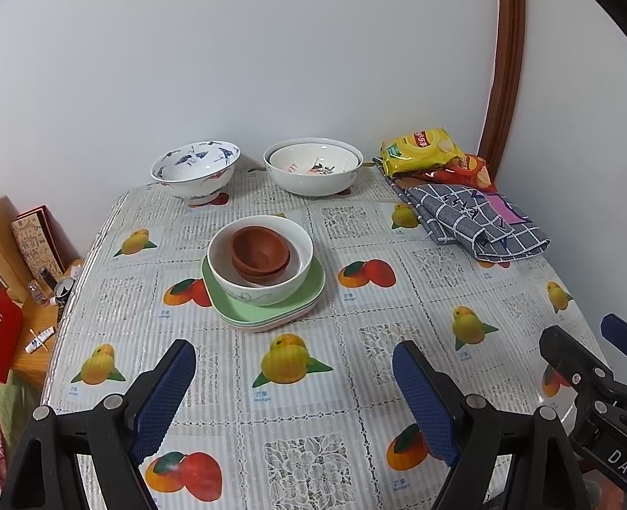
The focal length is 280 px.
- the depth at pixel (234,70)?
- 48 centimeters
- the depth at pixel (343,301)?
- 36 centimeters
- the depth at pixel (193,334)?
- 31 centimeters
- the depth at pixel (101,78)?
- 39 centimeters
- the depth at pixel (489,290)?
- 39 centimeters
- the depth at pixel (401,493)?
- 19 centimeters
